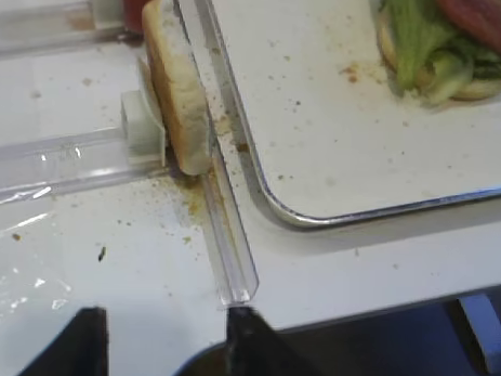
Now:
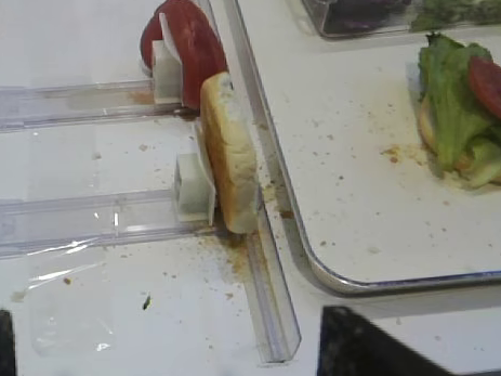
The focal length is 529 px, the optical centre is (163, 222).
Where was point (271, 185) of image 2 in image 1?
[225, 117]
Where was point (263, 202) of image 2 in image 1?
[217, 137]
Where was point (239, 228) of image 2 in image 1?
[192, 169]
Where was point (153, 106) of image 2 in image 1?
[94, 32]
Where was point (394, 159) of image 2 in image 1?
[352, 79]
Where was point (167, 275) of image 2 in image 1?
[121, 223]
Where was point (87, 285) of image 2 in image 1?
[37, 240]
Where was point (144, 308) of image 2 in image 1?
[99, 259]
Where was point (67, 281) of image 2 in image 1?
[16, 237]
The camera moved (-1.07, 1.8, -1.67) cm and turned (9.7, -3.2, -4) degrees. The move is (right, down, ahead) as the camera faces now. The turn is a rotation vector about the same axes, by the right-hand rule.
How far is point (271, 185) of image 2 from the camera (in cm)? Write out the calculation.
Match in image 1: (225, 117)
Lens distortion: small
With the camera's turn undone = (225, 117) rotated by (-9.7, 3.2, 4) degrees = (258, 213)
Shift in y = 213 - 185 = 28 px
Pixels from centre = 213 - 222 = -9 px
Depth = (focal length · move down - pixels from centre · move ahead) / shift = (529 · 1.8 - (-9) · (-1.67)) / 28 = (952.2 - 15.03) / 28 = 937.17 / 28 = 33.5 cm
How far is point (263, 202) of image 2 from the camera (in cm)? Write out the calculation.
Match in image 1: (217, 137)
Lens distortion: small
With the camera's turn undone = (217, 137) rotated by (-9.7, 3.2, 4) degrees = (249, 232)
Shift in y = 232 - 202 = 30 px
Pixels from centre = 232 - 222 = 10 px
Depth = (focal length · move down - pixels from centre · move ahead) / shift = (529 · 1.8 - 10 · (-1.67)) / 30 = (952.2 - (-16.7)) / 30 = 968.9 / 30 = 32.3 cm
